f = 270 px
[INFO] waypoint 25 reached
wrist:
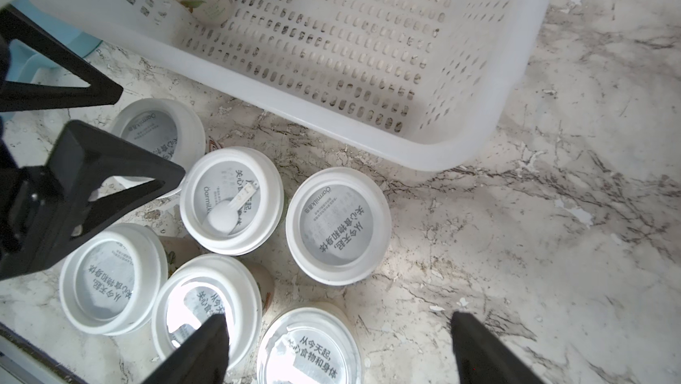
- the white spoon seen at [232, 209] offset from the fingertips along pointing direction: 96mm
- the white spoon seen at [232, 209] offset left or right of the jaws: left: 71mm
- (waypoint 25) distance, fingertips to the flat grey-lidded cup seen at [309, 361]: 106mm
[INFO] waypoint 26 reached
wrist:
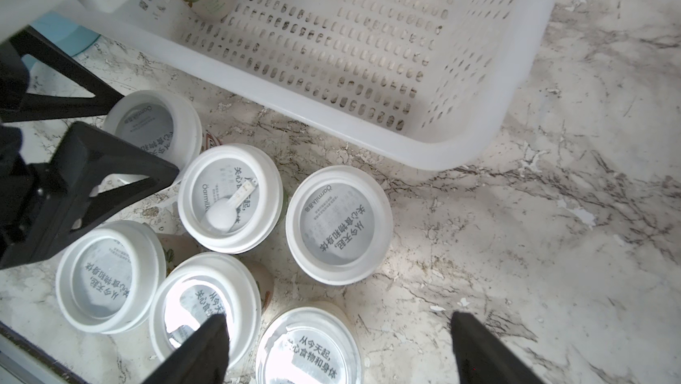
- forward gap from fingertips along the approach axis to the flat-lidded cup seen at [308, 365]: 45mm
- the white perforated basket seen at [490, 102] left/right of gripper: right
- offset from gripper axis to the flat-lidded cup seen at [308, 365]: left: 17mm, then down: 93mm
